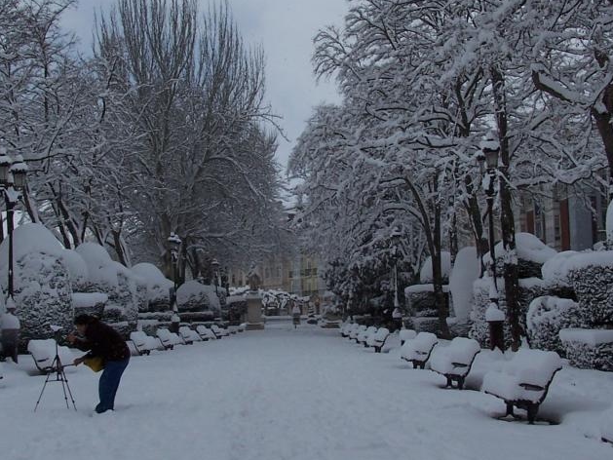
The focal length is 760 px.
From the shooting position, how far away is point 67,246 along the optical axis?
2904 centimetres

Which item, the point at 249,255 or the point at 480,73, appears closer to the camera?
the point at 480,73

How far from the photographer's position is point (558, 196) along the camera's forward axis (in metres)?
35.3

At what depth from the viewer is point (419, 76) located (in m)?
20.4

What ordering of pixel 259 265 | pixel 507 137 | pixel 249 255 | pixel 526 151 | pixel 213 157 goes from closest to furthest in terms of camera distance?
pixel 507 137 → pixel 526 151 → pixel 213 157 → pixel 249 255 → pixel 259 265

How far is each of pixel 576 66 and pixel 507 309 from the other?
5652 mm

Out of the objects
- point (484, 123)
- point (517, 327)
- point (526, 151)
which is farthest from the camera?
point (484, 123)

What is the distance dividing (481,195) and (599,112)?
812 centimetres

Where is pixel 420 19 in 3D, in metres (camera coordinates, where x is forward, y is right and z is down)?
(23.35, 3.50, -6.46)

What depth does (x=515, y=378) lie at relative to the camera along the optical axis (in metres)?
9.37

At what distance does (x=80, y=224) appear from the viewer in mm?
33172

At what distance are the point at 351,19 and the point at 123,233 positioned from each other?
23.0m

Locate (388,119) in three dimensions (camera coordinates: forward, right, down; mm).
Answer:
(24645, 2648, -3583)

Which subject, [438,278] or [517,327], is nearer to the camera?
[517,327]

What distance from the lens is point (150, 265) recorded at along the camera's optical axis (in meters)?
38.2

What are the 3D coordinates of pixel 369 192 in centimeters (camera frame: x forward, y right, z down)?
(2837, 235, -140)

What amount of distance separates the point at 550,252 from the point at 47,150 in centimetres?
1535

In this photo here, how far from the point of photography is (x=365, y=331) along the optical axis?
96.2 ft

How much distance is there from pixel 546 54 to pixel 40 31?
17619 mm

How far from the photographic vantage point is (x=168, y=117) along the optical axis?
127 feet

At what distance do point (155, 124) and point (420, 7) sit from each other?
2114 centimetres

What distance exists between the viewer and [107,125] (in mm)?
28458

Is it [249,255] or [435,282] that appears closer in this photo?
[435,282]
